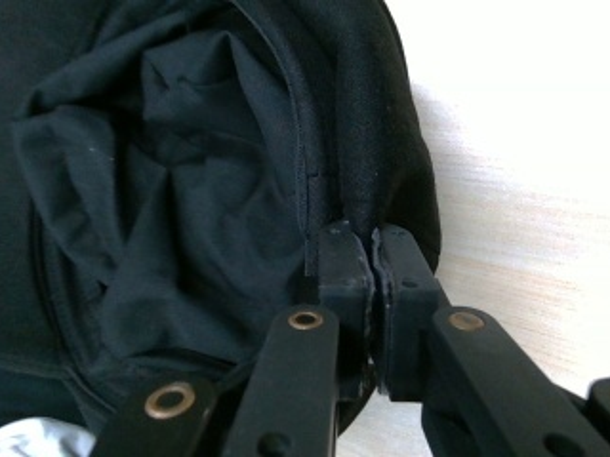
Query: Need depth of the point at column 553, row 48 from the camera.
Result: 16.0 centimetres
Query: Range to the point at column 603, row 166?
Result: 15.1 centimetres
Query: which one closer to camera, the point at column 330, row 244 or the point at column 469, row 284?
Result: the point at column 330, row 244
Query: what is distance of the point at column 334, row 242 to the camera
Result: 10.2 centimetres
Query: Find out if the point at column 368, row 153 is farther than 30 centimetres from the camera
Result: no
